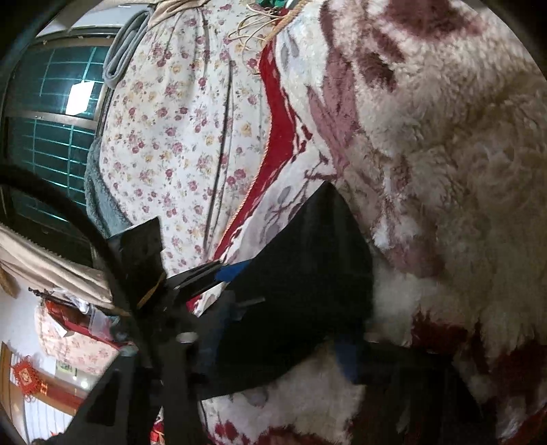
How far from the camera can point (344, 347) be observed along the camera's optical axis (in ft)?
0.330

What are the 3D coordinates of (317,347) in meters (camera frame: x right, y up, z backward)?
(0.028, -0.069, -0.125)

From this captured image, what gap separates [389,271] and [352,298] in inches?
1.00

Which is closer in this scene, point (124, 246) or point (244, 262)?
point (124, 246)

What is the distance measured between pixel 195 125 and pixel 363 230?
0.477 m

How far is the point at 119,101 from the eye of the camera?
0.379m

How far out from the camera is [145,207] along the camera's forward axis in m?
0.571

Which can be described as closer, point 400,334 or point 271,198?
point 400,334

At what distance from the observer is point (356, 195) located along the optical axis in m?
0.150

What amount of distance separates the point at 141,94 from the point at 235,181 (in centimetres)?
38.2

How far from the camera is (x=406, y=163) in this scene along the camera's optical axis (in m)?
0.064

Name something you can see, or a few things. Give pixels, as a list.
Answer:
- green grid (50, 149)

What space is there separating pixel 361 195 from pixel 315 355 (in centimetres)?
11.5

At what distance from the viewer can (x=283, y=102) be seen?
10.35 inches

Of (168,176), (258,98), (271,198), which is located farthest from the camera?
(168,176)

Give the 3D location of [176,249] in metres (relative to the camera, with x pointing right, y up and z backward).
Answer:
(-0.303, -0.021, -0.597)

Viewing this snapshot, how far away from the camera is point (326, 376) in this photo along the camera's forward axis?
0.352ft

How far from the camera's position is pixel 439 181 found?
0.049m
